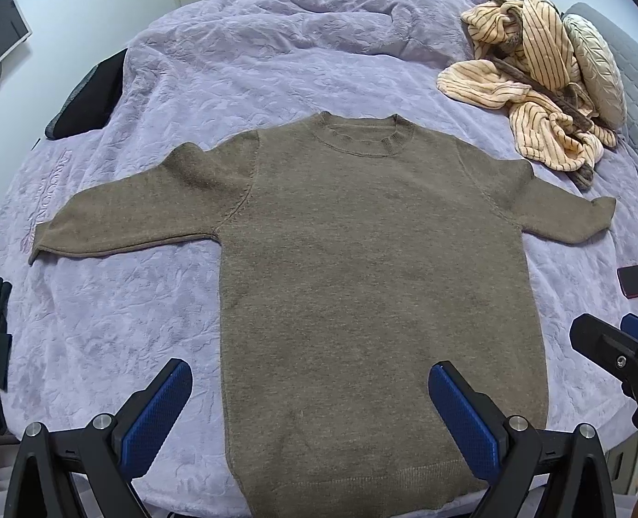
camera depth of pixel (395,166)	0.405 m.
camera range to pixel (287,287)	0.321 m.
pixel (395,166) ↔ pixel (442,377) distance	0.366 m.
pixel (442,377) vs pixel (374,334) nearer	Pixel (442,377).
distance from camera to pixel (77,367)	0.254 m.
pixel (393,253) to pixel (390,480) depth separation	0.120 m.
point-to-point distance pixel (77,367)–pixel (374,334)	0.385 m.
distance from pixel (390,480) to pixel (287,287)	0.244 m.
